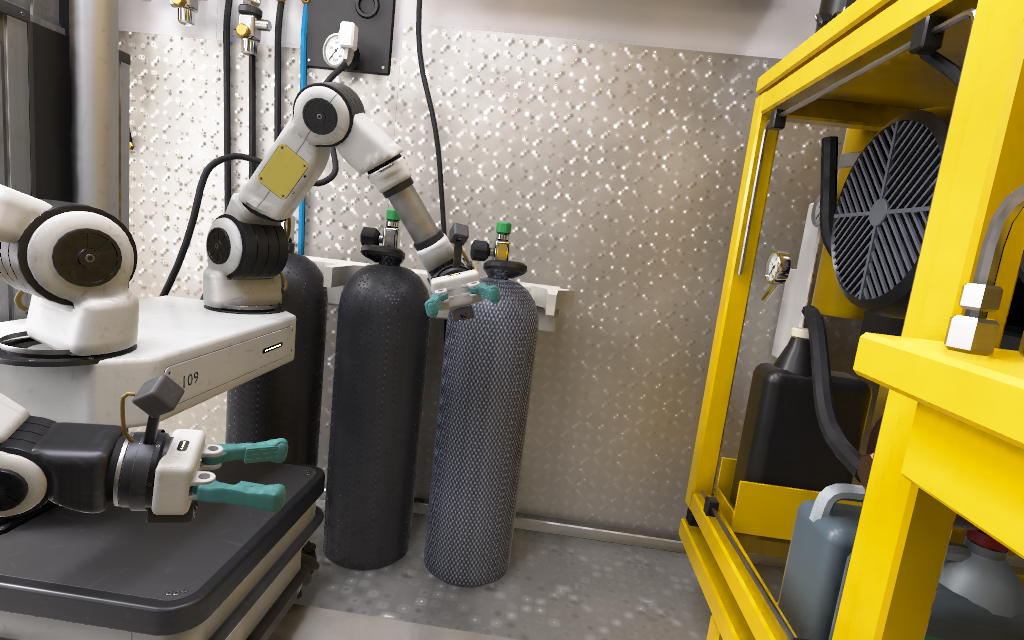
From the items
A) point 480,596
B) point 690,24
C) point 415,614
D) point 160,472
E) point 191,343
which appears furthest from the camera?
point 690,24

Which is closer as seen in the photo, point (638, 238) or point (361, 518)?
point (361, 518)

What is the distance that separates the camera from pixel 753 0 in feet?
3.806

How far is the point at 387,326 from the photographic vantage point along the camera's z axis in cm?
103.4

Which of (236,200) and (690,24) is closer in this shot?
(236,200)

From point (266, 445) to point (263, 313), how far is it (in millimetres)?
418

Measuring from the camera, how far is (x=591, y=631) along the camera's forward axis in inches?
40.15

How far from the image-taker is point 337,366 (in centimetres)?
108.0

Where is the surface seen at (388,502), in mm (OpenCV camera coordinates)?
(-247, 365, 1102)

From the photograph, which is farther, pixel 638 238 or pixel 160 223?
pixel 160 223

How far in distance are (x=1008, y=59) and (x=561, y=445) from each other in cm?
107.2

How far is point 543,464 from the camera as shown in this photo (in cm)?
134.2

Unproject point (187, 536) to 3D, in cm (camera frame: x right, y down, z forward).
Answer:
(-44.3, 29.6, 75.3)

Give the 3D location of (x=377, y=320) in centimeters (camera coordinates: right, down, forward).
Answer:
(-25.1, 0.1, 102.9)

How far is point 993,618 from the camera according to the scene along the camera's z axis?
56.5cm

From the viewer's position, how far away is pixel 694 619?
3.567 ft

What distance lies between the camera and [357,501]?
3.558ft

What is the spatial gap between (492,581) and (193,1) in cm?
137.8

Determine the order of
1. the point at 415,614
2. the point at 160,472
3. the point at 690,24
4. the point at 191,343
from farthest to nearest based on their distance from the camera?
the point at 690,24 > the point at 415,614 > the point at 191,343 > the point at 160,472

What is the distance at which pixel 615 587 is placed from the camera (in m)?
1.159

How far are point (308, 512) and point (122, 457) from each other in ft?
1.788

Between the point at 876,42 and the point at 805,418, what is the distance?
0.582 metres

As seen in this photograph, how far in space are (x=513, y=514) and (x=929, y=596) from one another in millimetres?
767
